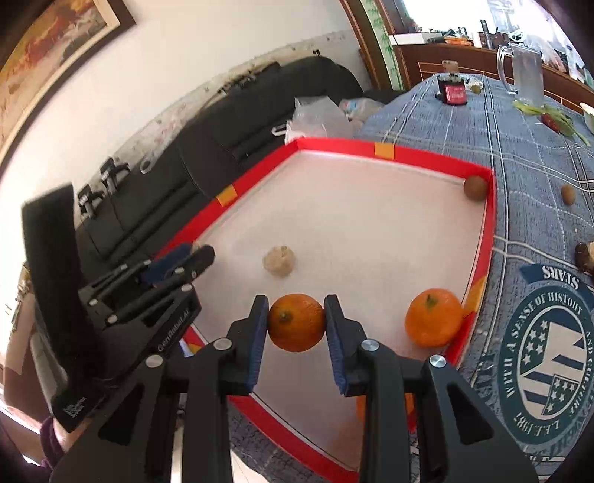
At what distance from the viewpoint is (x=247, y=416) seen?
95mm

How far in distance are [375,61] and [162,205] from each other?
58.19 inches

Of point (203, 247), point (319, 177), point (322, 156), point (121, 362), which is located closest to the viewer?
point (121, 362)

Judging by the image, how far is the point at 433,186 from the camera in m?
0.19

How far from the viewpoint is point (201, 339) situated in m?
0.17

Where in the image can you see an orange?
(297, 323)

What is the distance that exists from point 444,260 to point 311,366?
12.0 centimetres

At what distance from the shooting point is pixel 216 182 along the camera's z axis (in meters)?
0.91

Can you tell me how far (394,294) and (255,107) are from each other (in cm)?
103.8

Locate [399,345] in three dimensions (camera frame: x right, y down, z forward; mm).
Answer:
(63, 60, 117)

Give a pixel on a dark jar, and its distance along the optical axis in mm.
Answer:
[453,90], 272 mm

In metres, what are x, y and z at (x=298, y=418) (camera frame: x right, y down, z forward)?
(0.002, 0.103, 0.108)

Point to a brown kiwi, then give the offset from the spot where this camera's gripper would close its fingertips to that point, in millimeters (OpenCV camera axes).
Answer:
[475, 188], offset (163, -87, 24)

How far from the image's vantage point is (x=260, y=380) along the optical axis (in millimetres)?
132

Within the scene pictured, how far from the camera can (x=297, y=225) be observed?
0.22 m

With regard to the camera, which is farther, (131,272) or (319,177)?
(319,177)

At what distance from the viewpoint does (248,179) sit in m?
0.27

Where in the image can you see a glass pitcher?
[522,72]

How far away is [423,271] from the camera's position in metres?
0.14

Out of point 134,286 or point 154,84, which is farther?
point 154,84

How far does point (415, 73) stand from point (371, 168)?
118.1 cm
